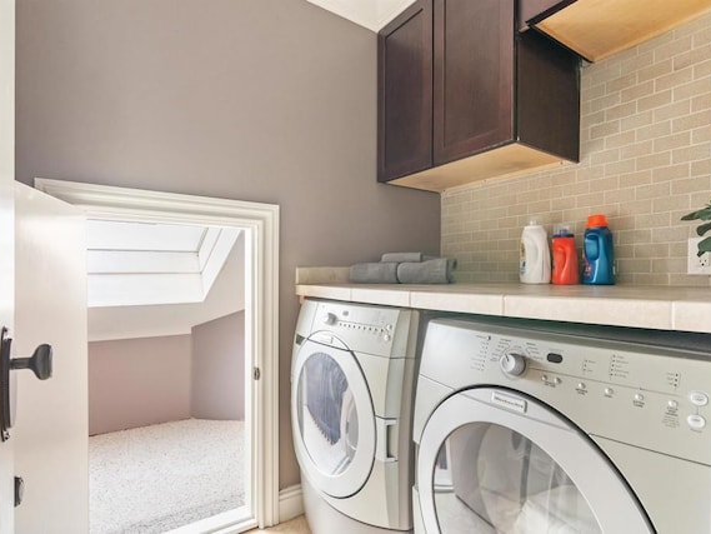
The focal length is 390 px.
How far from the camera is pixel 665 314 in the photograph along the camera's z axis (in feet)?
2.37

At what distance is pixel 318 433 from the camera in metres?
1.62

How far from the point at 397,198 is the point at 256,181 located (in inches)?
32.7

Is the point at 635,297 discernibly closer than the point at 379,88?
Yes

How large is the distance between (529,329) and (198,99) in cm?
154

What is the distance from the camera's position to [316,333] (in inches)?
62.8

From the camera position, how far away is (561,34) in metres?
1.52

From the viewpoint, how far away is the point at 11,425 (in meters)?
0.62

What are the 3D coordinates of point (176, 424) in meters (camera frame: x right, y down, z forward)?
(-1.43, 1.26, 3.12)

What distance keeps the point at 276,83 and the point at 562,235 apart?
1471 mm

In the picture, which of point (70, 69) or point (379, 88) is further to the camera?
point (379, 88)

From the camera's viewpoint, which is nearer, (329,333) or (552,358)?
(552,358)

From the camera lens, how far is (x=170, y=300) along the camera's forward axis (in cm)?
282

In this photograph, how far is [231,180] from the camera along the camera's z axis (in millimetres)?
1725

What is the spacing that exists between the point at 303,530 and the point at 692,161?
2.15 metres

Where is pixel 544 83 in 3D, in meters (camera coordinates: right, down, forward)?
(0.76, -0.74, 1.59)

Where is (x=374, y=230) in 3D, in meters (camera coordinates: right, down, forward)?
(0.10, -0.20, 2.17)

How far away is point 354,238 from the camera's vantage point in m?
2.09

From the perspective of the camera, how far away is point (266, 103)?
5.96 feet

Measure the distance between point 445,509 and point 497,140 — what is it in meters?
1.28

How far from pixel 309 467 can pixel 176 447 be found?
1.57 m

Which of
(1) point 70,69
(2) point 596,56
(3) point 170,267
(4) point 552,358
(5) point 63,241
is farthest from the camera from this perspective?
(3) point 170,267

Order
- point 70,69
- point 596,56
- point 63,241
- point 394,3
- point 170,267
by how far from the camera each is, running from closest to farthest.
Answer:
point 63,241 → point 70,69 → point 596,56 → point 394,3 → point 170,267
